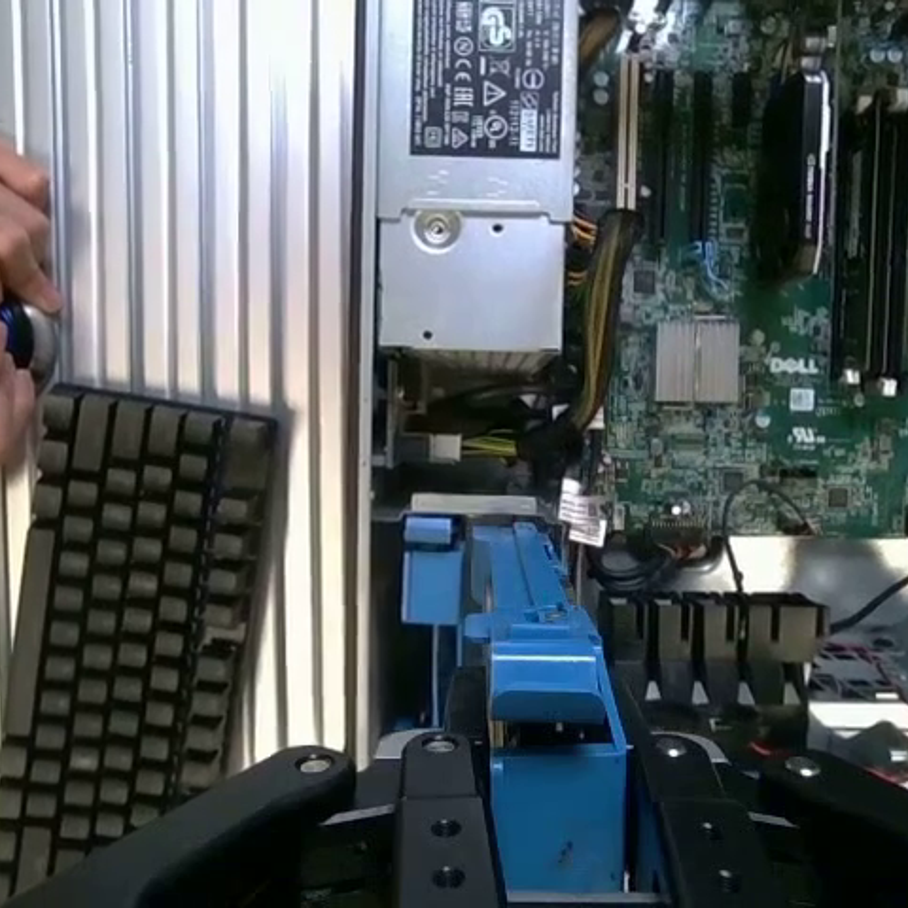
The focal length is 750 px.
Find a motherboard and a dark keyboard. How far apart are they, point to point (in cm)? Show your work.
Motherboard: at (854, 331), depth ≈ 38.4 cm
Dark keyboard: at (152, 490), depth ≈ 39.2 cm
Offset in the image plane ≈ 37.6 cm
Depth offset = 39.2 - 38.4 = 0.8 cm
Distance = sqrt(offset in the image plane^2 + depth offset^2) = sqrt(37.6^2 + 0.8^2) = 37.6 cm
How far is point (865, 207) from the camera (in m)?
0.39
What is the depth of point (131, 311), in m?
0.42
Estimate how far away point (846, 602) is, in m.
0.42
